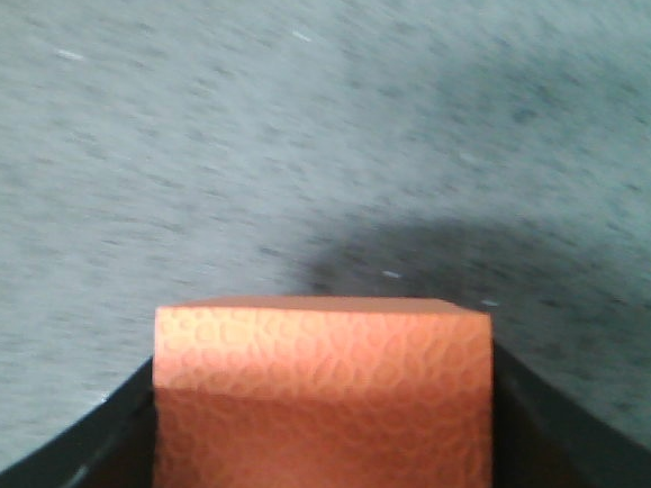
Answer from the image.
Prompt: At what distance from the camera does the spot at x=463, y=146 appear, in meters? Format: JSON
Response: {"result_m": 0.193}

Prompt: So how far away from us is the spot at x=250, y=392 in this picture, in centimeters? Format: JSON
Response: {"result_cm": 8.7}

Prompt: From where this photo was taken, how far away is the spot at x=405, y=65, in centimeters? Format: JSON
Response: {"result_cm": 19.7}

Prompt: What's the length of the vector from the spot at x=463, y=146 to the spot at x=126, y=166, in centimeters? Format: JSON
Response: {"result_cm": 12.3}

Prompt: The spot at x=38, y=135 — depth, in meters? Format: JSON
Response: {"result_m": 0.209}

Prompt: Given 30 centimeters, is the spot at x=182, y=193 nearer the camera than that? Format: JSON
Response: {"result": true}

